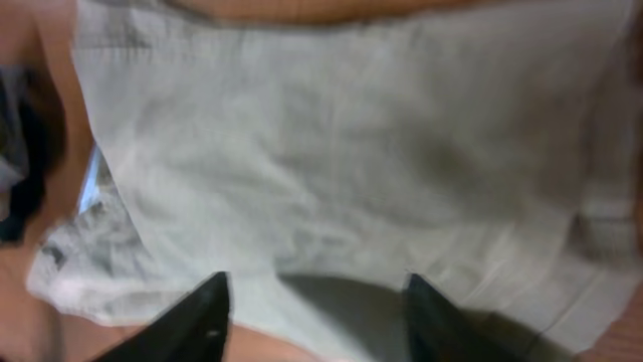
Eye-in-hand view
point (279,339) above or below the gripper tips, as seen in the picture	Below
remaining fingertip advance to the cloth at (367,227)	12.4 centimetres
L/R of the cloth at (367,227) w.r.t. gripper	Right
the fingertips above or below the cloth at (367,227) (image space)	Below
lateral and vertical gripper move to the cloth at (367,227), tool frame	Right: 3.4 centimetres, then down: 5.5 centimetres
